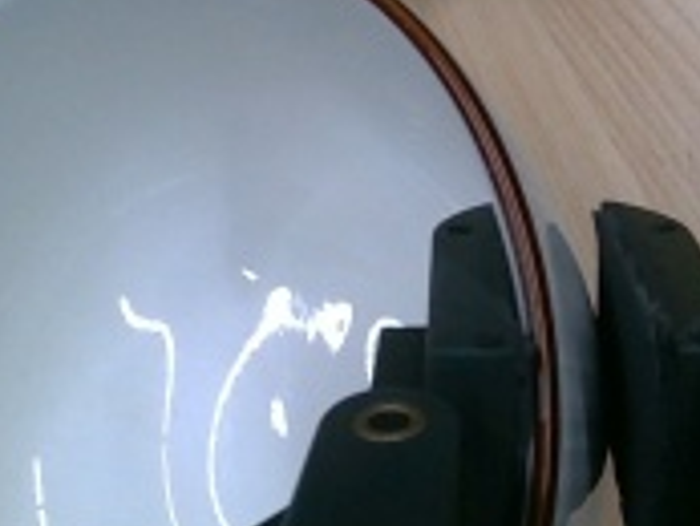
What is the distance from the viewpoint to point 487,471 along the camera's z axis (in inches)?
2.97

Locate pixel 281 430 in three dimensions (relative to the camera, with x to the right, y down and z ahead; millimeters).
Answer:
(-13, 33, 182)

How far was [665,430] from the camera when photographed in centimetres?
7.3

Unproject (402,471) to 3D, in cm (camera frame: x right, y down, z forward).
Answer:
(0.4, 1.5, 6.5)

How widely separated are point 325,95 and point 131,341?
7.1cm

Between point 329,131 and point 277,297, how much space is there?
40 mm

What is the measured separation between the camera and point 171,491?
0.186 meters

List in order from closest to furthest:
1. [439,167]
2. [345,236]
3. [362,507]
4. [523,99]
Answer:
1. [362,507]
2. [439,167]
3. [345,236]
4. [523,99]

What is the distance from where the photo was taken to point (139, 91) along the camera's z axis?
0.162 meters

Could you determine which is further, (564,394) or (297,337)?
(297,337)

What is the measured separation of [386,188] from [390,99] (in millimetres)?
23

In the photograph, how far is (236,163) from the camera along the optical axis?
0.560 feet

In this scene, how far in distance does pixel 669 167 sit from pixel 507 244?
14.6cm

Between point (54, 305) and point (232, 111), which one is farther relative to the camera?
point (54, 305)

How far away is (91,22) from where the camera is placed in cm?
14.4

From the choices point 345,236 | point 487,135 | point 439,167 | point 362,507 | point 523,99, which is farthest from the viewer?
point 523,99

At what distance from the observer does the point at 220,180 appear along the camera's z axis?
6.85 inches

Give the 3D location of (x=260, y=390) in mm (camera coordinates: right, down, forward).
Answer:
(-17, 25, 184)

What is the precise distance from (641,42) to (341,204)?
11.3cm

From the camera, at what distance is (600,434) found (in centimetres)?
8.9

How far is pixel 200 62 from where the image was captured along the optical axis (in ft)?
0.494

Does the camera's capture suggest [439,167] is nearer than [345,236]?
Yes

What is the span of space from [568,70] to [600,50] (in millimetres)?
11
